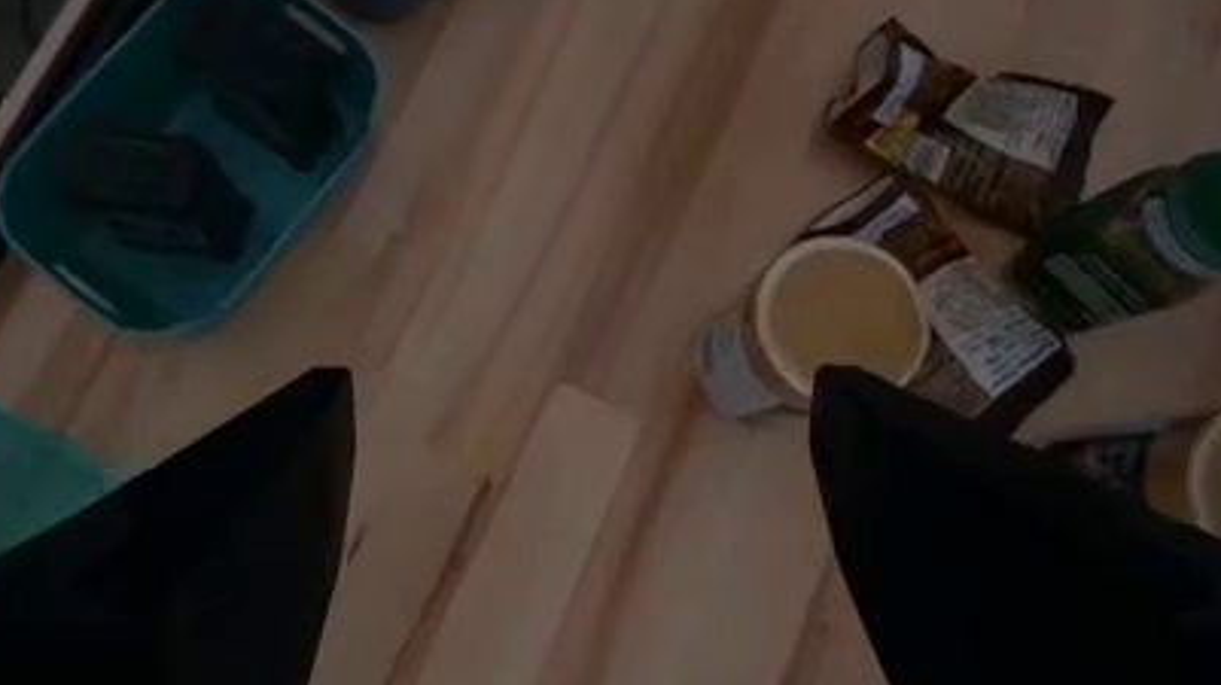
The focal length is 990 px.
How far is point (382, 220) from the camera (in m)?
0.455
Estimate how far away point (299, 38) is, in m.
0.423
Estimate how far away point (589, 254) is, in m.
0.451
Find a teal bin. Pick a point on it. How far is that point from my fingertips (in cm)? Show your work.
Where the fingertips would meet: pixel (591, 419), depth: about 11.0 cm
Teal bin: pixel (150, 293), depth: about 43.7 cm
Ahead = object depth - fingertip depth = 43.7 - 11.0 = 32.7 cm
Right of the fingertips: about -16.5 cm
Down from the fingertips: about 0.2 cm
Distance = sqrt(ahead^2 + right^2 + down^2) = sqrt(32.7^2 + (-16.5)^2 + 0.2^2) = 36.6 cm
